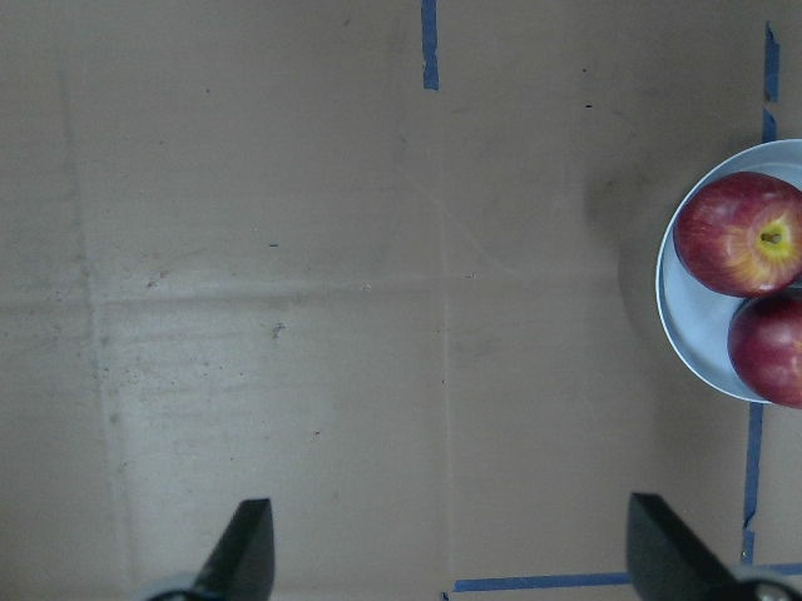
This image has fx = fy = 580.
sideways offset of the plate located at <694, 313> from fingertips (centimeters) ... right: 19.5
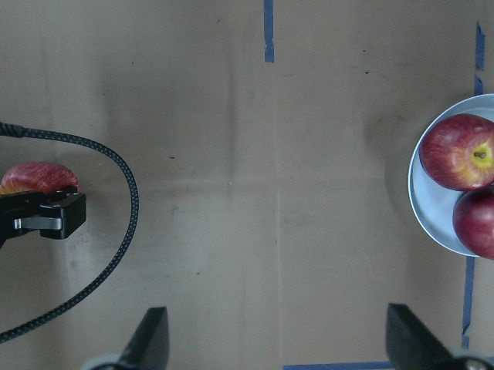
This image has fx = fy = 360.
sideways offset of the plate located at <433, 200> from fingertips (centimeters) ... right: 20.0
